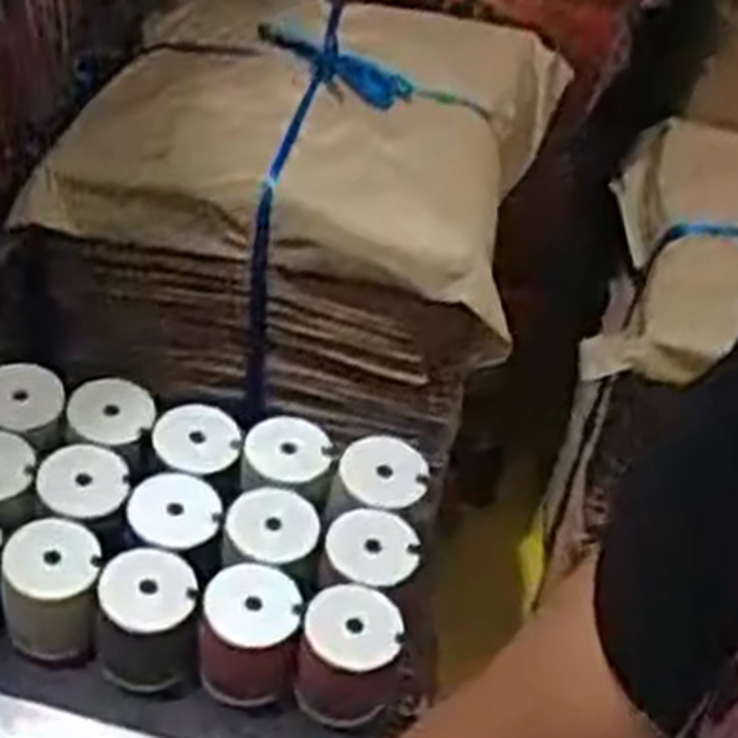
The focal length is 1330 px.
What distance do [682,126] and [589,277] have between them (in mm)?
282

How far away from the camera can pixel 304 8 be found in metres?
1.252

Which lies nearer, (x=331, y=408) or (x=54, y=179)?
(x=54, y=179)

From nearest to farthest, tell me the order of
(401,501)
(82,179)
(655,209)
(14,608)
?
1. (14,608)
2. (401,501)
3. (82,179)
4. (655,209)

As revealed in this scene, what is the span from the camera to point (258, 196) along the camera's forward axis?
1.044 metres

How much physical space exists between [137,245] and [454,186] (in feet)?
0.854

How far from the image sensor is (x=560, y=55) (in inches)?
50.72

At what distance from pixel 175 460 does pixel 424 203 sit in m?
0.361

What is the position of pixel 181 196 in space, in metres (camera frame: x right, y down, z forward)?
(-0.151, -0.139, 1.061)

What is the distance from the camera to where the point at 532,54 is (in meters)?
1.250

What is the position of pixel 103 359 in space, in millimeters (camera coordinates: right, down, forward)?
(-231, -8, 1140)

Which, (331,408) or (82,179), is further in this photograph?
(331,408)

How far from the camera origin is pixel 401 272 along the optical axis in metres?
1.055

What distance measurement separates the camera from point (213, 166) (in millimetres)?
1074

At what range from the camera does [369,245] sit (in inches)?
41.27

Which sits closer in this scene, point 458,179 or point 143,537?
point 143,537

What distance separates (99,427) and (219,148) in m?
0.343

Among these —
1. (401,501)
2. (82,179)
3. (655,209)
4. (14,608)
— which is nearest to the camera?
(14,608)

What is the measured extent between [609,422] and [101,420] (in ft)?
2.462

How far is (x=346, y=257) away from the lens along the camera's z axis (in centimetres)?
105.5

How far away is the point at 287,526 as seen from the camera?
78.3 centimetres

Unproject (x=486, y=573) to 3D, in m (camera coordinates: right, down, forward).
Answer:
(0.160, 0.281, 1.836)

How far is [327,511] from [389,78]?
478 mm
